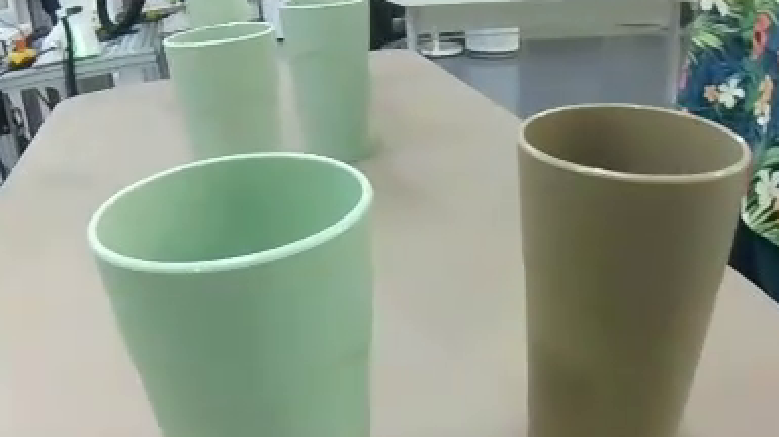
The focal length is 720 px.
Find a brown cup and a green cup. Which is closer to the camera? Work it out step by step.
Brown cup: at (630, 296), depth ~ 23.6 cm
Green cup: at (245, 367), depth ~ 20.1 cm
Compare the depths: 20.1 < 23.6
Closer: green cup
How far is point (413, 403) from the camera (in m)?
0.385
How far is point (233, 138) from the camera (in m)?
0.543
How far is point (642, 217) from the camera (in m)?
0.218
